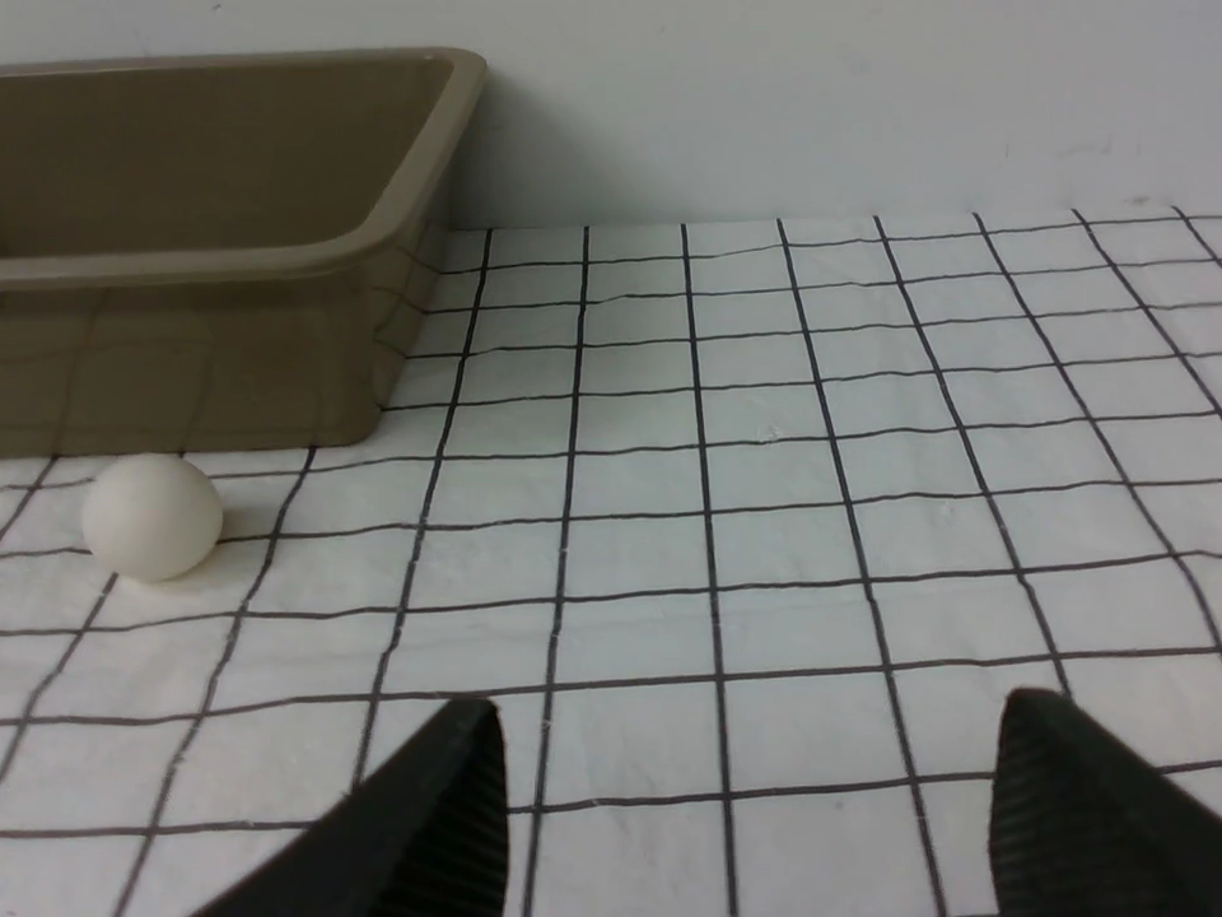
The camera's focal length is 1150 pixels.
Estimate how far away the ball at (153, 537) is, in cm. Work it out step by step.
Physical span ≈ 4.0 cm
Edges: (153, 454), (153, 583)
Apparent span = 583 − 454 = 129 px
Depth = focal length × physical span ÷ apparent span = 1150 × 4.0 ÷ 129 = 35.7 cm
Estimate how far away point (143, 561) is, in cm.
35.3
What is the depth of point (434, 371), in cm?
47.3
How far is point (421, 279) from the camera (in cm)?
49.2
